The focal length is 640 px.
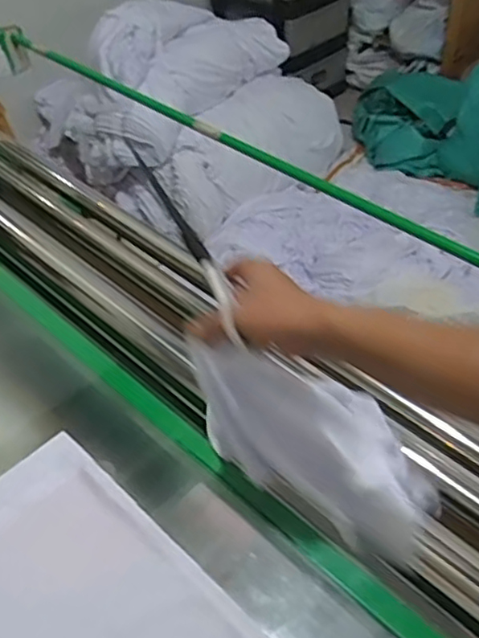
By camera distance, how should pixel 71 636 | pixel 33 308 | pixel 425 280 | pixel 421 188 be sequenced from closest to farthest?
1. pixel 71 636
2. pixel 33 308
3. pixel 425 280
4. pixel 421 188

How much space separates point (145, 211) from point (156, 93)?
1.338ft

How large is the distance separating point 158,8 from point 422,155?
1073 mm

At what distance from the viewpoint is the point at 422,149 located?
7.938 feet

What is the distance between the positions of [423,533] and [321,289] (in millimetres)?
1258

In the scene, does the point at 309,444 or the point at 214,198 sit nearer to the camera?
the point at 309,444

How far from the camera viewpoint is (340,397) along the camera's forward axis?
731 mm

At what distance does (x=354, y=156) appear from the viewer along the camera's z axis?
8.308 ft

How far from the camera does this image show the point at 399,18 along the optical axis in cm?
265.3

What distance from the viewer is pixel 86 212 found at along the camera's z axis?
51.56 inches

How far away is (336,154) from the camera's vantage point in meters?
2.49

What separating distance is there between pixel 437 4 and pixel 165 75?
47.66 inches

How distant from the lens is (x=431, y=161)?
2420 millimetres

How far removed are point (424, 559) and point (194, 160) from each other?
170.1 centimetres

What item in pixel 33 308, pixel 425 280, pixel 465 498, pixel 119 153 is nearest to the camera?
pixel 465 498

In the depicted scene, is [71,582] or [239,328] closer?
[239,328]

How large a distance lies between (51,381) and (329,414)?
685 millimetres

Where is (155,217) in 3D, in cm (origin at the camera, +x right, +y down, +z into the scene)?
(-29.9, -36.2, 230.8)

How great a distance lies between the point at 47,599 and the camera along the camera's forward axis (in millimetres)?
625

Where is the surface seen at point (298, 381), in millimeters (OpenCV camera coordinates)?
(61, 65, 661)

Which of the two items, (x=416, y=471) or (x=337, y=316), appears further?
(x=416, y=471)

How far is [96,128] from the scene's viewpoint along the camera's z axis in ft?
6.93

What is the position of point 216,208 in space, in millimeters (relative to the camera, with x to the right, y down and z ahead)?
(-77, -377, 2202)
